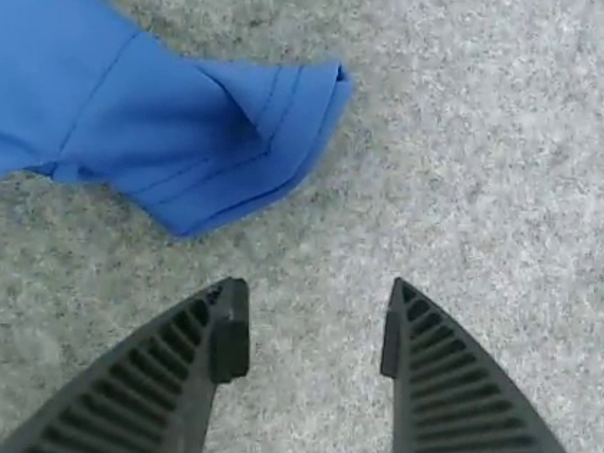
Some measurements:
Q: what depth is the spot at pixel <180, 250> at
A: 20.3 centimetres
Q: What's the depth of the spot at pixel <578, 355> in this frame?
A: 24.0 centimetres
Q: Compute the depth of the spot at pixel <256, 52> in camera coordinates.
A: 21.2 centimetres
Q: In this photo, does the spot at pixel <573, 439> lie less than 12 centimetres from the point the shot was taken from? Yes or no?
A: no
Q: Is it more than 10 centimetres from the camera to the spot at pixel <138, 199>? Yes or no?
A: yes
